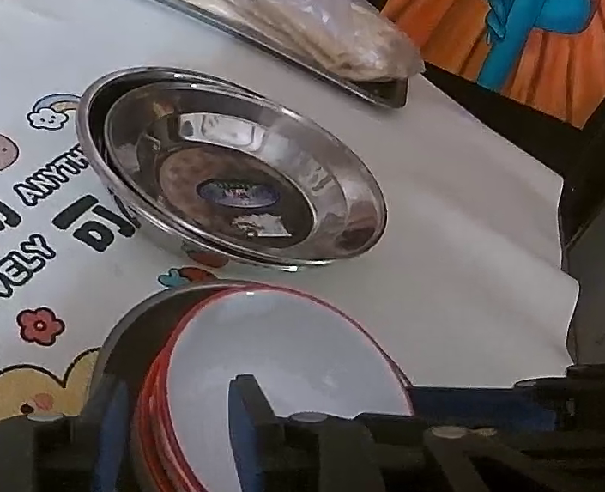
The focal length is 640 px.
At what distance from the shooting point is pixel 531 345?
0.40 m

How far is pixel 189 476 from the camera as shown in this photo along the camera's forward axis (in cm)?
15.6

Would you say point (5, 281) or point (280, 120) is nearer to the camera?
point (5, 281)

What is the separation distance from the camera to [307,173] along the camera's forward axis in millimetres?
380

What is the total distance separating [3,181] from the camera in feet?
0.93

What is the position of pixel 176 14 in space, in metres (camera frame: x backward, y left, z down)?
(-0.525, 0.104, -0.202)

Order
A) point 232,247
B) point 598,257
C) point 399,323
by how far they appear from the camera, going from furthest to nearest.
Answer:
point 598,257
point 399,323
point 232,247

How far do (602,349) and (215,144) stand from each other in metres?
1.31

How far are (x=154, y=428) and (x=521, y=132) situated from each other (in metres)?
1.22

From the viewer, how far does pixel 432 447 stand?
95 millimetres

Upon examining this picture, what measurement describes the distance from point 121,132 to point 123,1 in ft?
0.79

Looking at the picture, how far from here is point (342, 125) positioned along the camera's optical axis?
19.74 inches

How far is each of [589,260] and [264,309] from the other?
1.70 meters

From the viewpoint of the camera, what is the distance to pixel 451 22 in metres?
1.02

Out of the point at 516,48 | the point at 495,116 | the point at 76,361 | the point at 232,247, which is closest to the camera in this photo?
the point at 76,361

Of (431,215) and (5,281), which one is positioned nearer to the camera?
(5,281)

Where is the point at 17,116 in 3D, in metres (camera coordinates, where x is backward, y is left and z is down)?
(-0.324, 0.155, -0.072)

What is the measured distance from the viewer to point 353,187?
368mm

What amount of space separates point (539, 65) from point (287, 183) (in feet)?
3.09

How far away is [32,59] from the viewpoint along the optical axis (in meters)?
0.37

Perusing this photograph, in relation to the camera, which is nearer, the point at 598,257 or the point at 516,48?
the point at 516,48

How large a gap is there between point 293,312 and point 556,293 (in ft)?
1.05

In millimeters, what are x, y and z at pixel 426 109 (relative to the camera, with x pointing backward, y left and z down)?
(-622, -125, -133)
